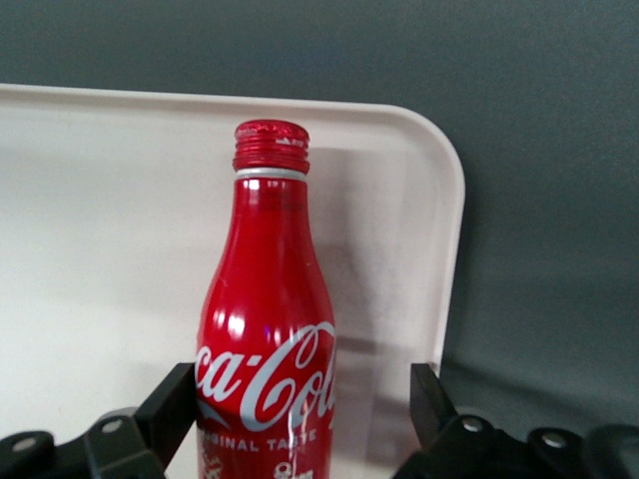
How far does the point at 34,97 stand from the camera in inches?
8.09

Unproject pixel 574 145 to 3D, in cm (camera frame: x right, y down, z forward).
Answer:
(10.2, -3.9, 15.5)

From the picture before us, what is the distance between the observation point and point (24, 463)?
3.40 inches

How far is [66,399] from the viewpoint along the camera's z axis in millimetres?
201

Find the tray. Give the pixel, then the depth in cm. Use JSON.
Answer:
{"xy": [100, 249], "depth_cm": 19.9}

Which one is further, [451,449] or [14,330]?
[14,330]

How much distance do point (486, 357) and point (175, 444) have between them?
0.405 feet

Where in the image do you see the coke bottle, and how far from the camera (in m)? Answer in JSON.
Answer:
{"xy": [269, 329], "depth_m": 0.124}

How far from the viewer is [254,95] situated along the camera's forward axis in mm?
185

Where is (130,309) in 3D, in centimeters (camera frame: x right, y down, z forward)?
(-9.8, 3.6, 19.4)

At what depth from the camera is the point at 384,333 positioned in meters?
0.169

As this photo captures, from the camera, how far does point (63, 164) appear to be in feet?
0.671

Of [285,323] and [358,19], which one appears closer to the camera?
[285,323]

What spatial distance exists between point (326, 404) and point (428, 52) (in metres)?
0.152

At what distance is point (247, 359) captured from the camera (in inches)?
4.83

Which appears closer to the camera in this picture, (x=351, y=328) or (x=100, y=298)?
(x=351, y=328)

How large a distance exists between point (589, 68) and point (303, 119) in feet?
0.396

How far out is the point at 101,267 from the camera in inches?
7.82
